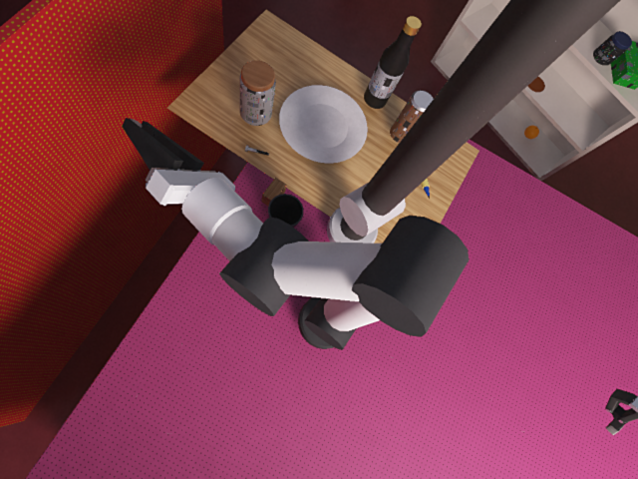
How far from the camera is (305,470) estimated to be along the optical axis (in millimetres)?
695

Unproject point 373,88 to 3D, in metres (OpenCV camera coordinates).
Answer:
(0.127, -0.353, 0.911)

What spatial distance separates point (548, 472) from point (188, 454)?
2.278ft

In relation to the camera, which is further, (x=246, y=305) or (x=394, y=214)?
(x=246, y=305)

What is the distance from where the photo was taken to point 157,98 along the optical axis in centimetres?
97.2

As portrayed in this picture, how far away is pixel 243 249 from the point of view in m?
0.444

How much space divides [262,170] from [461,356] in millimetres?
578

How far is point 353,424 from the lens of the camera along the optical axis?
73.3 cm

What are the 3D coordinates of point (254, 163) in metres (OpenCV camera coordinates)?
(-0.141, -0.167, 0.857)

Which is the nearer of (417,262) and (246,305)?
(417,262)

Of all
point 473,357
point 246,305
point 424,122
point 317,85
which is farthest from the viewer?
point 317,85

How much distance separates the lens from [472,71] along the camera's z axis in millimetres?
362

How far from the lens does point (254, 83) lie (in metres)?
0.764

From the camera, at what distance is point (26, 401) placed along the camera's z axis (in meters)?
1.188

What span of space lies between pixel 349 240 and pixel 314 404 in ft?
1.059

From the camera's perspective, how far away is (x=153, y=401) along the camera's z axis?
26.86 inches

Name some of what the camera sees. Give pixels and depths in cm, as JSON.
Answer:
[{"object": "plate", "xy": [323, 124], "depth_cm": 91.6}, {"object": "can", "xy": [410, 114], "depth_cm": 84.6}, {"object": "bottle", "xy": [391, 66], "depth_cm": 83.2}, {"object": "jar", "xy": [256, 92], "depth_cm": 77.7}]

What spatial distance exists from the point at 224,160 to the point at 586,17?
1.502m
